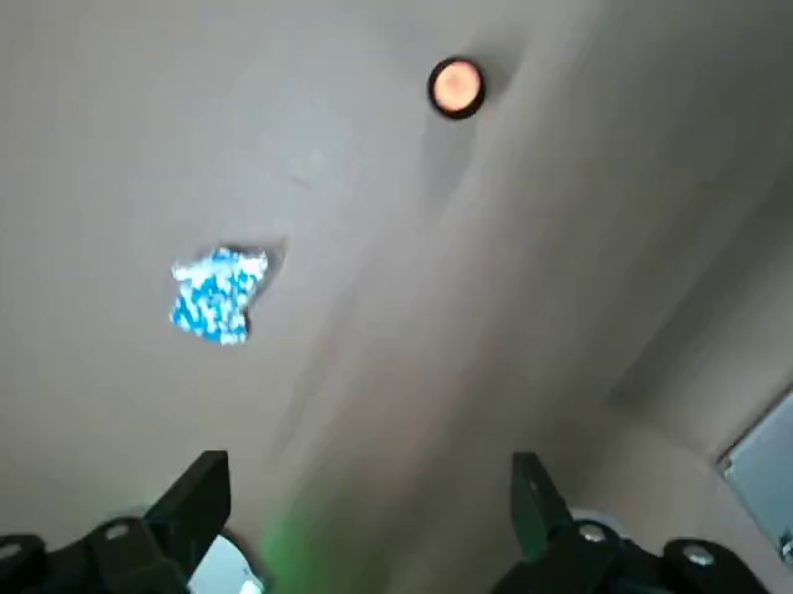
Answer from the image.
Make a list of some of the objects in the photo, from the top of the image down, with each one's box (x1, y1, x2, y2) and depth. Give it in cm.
blue and white packet: [171, 248, 271, 345]; 49.8 cm
gray metal plate: [721, 391, 793, 564]; 47.6 cm

